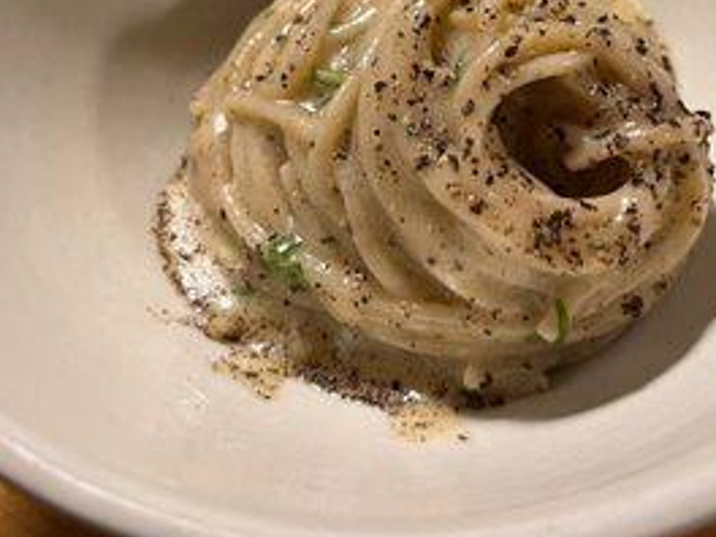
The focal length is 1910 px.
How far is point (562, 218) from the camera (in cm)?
29.2
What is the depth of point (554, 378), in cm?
30.0
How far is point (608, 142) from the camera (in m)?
0.302
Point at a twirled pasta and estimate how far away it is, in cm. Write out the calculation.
Pixel: (440, 172)
Endpoints: (164, 237), (706, 117)
Size in pixels = sqrt((706 - 164)**2 + (237 - 117)**2) = 555 px
Real size ~ 8.9 cm
Distance from the camera = focal length * real size / size in pixels = 1910 * 8.9 / 555 = 30.6 cm
